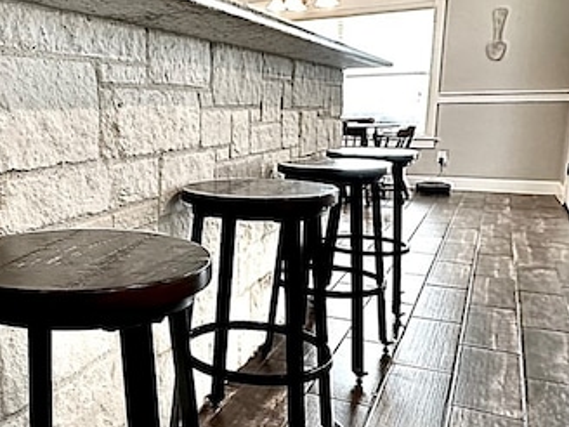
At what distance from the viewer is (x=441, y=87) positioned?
609 cm

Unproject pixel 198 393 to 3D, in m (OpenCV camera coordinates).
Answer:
(-0.26, 0.53, 1.62)

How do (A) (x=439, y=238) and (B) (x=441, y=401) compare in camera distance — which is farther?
(A) (x=439, y=238)

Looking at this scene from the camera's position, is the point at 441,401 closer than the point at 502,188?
Yes

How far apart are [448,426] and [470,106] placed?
4.98 metres

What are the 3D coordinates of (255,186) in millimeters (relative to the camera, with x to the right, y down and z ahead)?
(-75, -68, 1413)

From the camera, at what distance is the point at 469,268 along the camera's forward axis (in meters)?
3.12

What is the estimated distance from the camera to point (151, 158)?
4.31ft

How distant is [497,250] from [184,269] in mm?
3160

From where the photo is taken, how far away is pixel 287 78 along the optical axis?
83.7 inches

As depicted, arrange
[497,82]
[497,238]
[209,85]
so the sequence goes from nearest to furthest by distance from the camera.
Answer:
[209,85] → [497,238] → [497,82]

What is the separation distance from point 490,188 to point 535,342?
4149 mm

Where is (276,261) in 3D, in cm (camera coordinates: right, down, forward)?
(-3, 17, 196)

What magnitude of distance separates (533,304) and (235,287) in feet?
4.89

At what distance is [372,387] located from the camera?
5.80ft

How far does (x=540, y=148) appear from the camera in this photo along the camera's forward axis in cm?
578

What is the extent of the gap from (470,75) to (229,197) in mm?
5314

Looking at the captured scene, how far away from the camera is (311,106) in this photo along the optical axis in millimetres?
2468

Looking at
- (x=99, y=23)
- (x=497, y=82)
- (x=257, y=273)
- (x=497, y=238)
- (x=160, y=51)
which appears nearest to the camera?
(x=99, y=23)

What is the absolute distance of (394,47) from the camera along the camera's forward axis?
6574mm

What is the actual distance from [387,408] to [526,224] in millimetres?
3137

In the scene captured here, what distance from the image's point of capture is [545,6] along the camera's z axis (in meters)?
5.57

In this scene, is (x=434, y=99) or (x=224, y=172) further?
(x=434, y=99)
